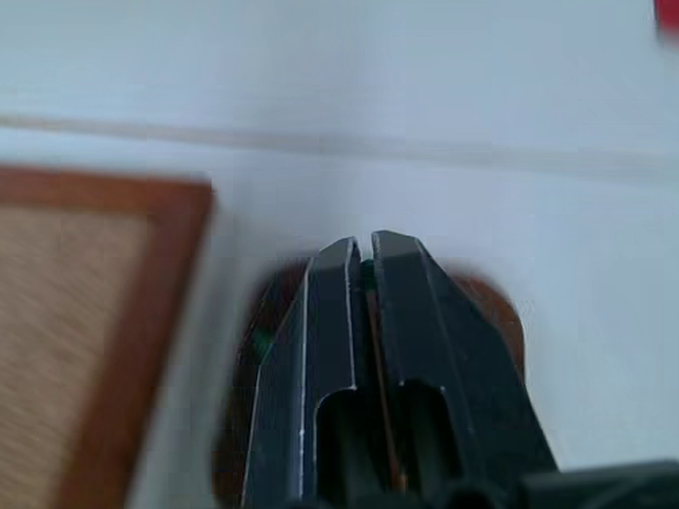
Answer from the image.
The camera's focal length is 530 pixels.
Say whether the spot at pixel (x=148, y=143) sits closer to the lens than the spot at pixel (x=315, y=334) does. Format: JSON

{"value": false}

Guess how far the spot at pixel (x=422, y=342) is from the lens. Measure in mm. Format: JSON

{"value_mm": 67}

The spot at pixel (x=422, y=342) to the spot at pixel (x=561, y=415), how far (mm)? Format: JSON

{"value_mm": 111}

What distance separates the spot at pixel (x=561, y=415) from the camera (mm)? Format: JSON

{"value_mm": 158}

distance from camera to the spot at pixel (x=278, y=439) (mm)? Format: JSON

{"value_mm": 61}

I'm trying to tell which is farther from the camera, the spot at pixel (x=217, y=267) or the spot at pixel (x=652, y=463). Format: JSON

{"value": "spot at pixel (x=217, y=267)"}

